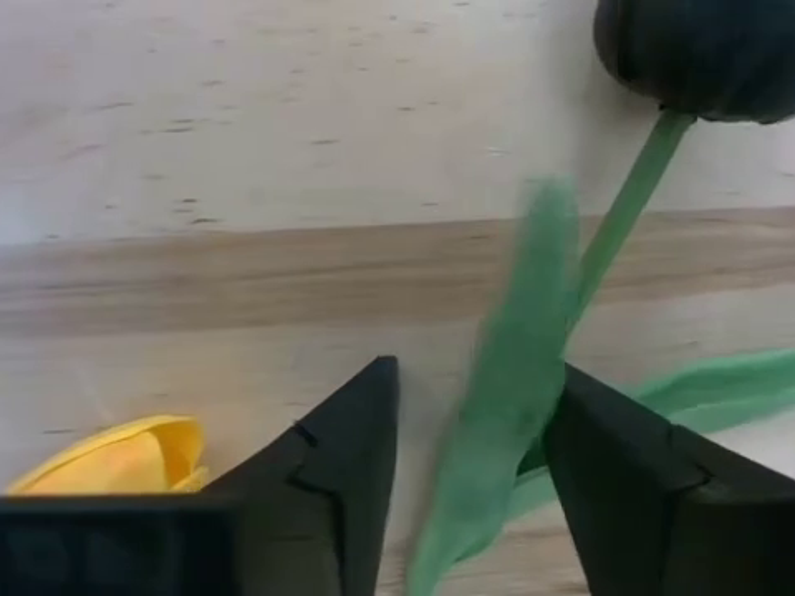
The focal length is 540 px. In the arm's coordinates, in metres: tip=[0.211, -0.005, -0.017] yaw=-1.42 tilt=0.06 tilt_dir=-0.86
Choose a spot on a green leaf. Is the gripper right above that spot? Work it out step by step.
Green leaf: pixel (515, 365)
Spot straight below the gripper: (481, 385)
Offset right in the image ~ 0.006 m
Offset up in the image ~ 0.007 m
Image right, in the arm's axes = (cos(yaw), sin(yaw)) = (cos(-1.42), sin(-1.42)) = (0.150, -0.989)
Image up, in the arm's axes = (-sin(yaw), cos(yaw)) = (0.989, 0.150)
Move = offset right * image right + offset up * image up = 0.006 * (0.150, -0.989) + 0.007 * (0.989, 0.150) = (0.008, -0.005) m
New position = tip + move = (0.211, -0.005) + (0.008, -0.005) = (0.219, -0.010) m
Length of the move = sqrt(0.008**2 + (-0.005)**2) = 0.009 m
Lined up (within 0.02 m)? 0.009 < 0.02, so yes
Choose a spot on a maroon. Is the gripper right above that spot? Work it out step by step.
Maroon: pixel (747, 52)
Spot straight below the gripper: (481, 385)
Offset right in the image ~ 0.028 m
Offset up in the image ~ 0.060 m
Image right, in the arm's axes = (cos(yaw), sin(yaw)) = (cos(-1.42), sin(-1.42)) = (0.150, -0.989)
Image up, in the arm's axes = (-sin(yaw), cos(yaw)) = (0.989, 0.150)
Move = offset right * image right + offset up * image up = 0.028 * (0.150, -0.989) + 0.060 * (0.989, 0.150) = (0.064, -0.019) m
New position = tip + move = (0.211, -0.005) + (0.064, -0.019) = (0.275, -0.024) m
Length of the move = sqrt(0.064**2 + (-0.019)**2) = 0.067 m
Lined up (within 0.02 m)? 0.067 >= 0.02, so no
